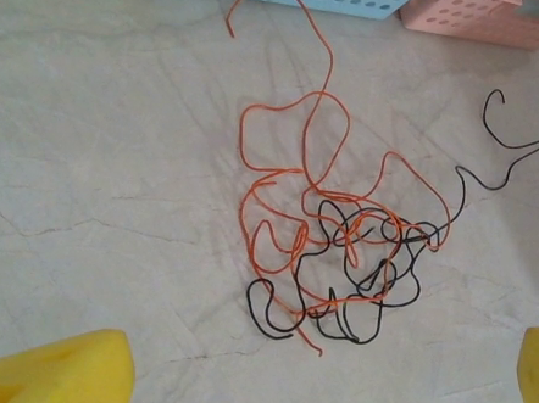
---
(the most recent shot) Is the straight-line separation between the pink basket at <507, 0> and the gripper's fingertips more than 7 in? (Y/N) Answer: Y
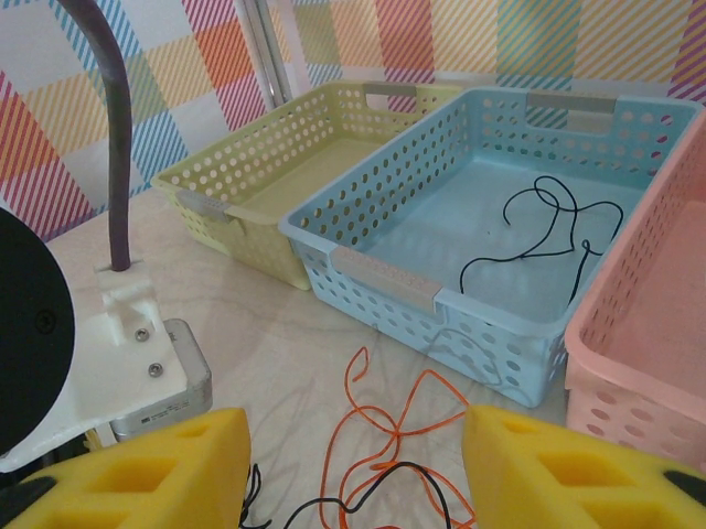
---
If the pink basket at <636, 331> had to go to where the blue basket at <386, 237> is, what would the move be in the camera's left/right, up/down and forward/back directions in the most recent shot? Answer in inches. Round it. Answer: Left: 6 in, up: 3 in, forward: 5 in
